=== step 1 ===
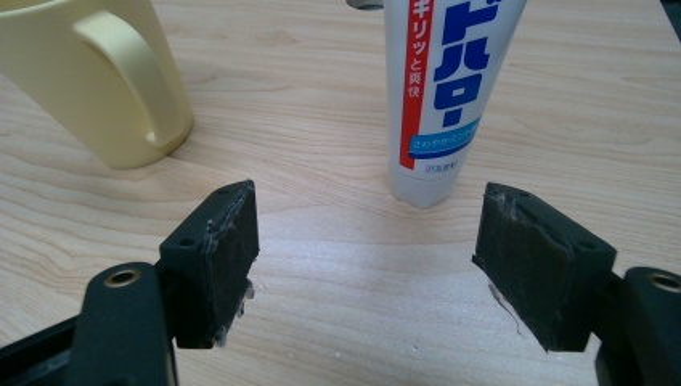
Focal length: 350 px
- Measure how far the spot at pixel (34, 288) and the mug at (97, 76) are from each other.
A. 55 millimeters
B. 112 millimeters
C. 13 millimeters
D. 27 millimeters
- B. 112 millimeters
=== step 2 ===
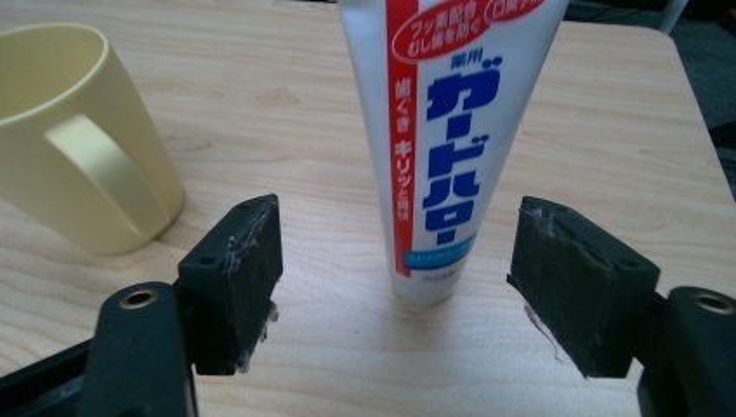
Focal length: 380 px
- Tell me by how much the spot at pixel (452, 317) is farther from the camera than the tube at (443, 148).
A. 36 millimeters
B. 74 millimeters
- B. 74 millimeters
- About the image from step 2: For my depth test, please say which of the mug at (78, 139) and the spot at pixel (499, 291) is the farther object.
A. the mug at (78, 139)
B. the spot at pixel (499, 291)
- B. the spot at pixel (499, 291)
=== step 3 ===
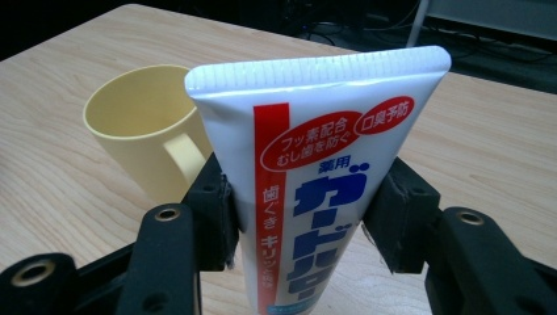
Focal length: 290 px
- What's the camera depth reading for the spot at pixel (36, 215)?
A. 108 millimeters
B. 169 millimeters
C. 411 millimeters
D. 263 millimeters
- D. 263 millimeters
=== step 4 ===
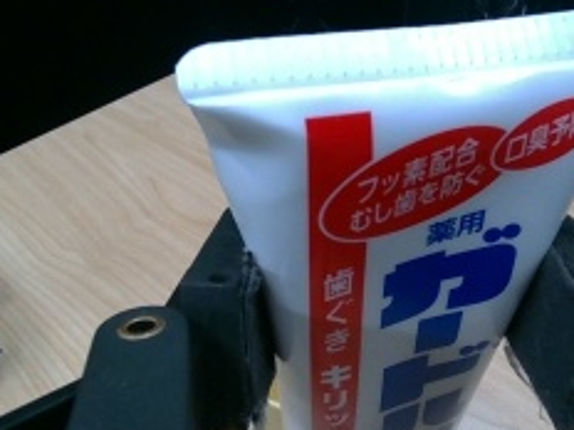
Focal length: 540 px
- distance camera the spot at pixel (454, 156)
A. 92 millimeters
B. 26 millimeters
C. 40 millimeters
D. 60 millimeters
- D. 60 millimeters
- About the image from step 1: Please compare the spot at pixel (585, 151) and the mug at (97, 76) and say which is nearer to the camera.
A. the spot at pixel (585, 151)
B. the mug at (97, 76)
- B. the mug at (97, 76)
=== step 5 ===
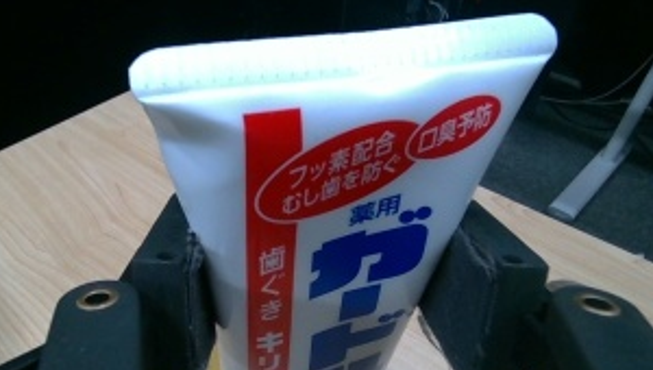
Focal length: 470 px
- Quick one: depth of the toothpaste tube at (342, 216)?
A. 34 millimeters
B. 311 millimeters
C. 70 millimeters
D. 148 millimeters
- C. 70 millimeters
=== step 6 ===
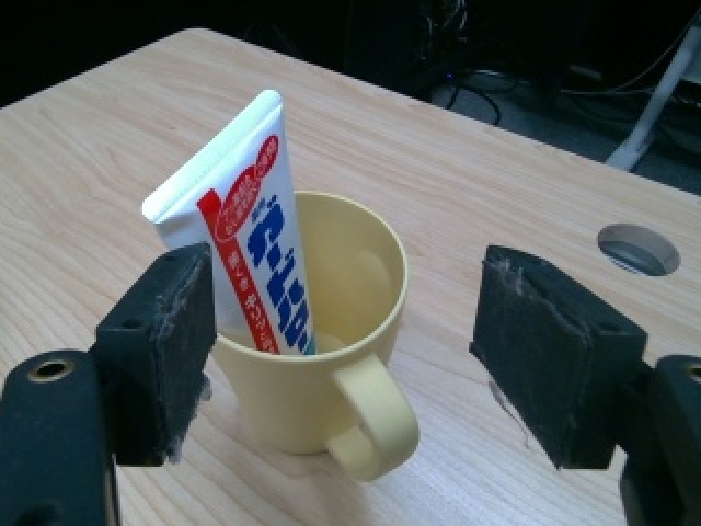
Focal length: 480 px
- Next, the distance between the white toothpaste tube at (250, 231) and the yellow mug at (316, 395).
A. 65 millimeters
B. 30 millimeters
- A. 65 millimeters
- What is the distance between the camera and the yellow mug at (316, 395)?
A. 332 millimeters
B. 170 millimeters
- B. 170 millimeters
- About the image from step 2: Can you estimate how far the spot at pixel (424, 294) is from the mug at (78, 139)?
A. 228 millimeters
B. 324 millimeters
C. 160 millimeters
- C. 160 millimeters
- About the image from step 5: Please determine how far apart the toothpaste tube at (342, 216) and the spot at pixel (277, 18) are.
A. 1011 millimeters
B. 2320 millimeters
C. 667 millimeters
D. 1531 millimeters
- D. 1531 millimeters
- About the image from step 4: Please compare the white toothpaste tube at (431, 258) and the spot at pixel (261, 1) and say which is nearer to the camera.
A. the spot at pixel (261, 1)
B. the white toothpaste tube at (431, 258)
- B. the white toothpaste tube at (431, 258)
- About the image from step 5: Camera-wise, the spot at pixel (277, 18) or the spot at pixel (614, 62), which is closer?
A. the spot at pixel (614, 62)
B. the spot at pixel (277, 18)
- B. the spot at pixel (277, 18)
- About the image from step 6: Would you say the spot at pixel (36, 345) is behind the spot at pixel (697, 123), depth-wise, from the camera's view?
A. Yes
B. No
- B. No
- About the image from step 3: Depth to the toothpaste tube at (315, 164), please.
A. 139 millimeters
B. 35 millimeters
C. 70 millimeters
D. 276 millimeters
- C. 70 millimeters
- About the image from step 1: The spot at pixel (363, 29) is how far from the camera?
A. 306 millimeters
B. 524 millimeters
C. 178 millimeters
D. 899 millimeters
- A. 306 millimeters
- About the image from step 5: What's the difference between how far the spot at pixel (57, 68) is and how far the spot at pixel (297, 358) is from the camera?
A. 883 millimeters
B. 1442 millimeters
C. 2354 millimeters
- A. 883 millimeters
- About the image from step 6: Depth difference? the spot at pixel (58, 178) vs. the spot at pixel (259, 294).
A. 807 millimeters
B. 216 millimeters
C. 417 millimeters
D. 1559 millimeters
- B. 216 millimeters
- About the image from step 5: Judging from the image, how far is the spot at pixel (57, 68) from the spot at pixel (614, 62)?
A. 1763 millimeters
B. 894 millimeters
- A. 1763 millimeters
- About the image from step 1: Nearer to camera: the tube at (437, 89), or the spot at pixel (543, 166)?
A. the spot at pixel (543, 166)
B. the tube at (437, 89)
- B. the tube at (437, 89)
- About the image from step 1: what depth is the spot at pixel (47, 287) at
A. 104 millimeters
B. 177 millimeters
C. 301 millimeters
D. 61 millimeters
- B. 177 millimeters
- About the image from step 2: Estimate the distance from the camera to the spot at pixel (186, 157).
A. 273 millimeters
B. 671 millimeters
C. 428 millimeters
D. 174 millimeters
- A. 273 millimeters
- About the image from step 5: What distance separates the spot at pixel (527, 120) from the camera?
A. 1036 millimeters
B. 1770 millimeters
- B. 1770 millimeters
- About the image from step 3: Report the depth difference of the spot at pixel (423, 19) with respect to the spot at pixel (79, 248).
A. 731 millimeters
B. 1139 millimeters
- B. 1139 millimeters
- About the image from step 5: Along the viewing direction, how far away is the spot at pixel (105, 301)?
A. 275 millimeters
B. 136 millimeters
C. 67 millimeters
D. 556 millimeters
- C. 67 millimeters
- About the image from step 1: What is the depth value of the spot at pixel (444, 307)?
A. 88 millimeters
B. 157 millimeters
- B. 157 millimeters
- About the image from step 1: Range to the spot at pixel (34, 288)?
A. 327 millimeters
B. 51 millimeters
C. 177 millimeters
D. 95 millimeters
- C. 177 millimeters
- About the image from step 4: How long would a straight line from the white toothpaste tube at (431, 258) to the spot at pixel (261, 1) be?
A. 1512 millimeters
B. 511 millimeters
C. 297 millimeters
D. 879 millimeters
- A. 1512 millimeters
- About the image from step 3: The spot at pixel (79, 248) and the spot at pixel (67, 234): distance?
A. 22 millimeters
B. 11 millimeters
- A. 22 millimeters
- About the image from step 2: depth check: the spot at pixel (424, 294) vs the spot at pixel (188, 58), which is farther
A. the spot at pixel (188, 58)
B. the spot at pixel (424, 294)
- A. the spot at pixel (188, 58)
